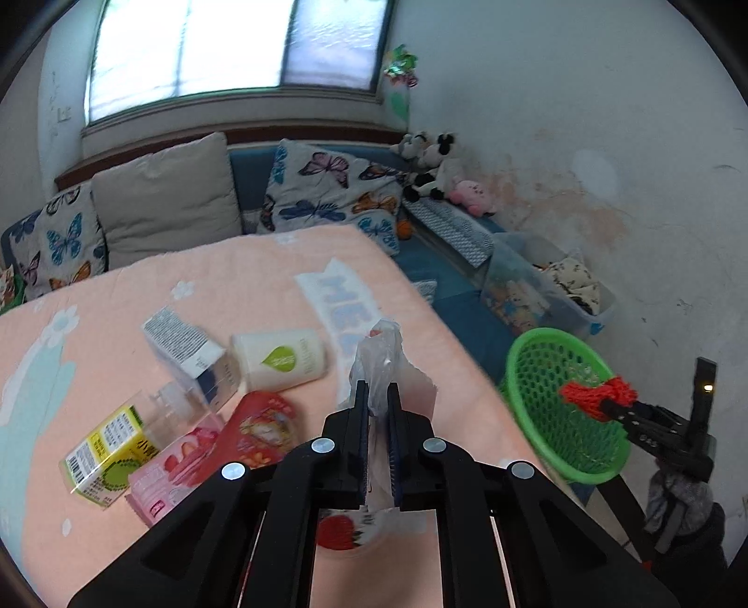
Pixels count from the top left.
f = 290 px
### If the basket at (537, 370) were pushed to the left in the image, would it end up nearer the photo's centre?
Yes.

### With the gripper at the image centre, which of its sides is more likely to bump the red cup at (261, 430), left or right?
Left.

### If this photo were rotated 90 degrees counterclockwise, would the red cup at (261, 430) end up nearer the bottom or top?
Bottom.

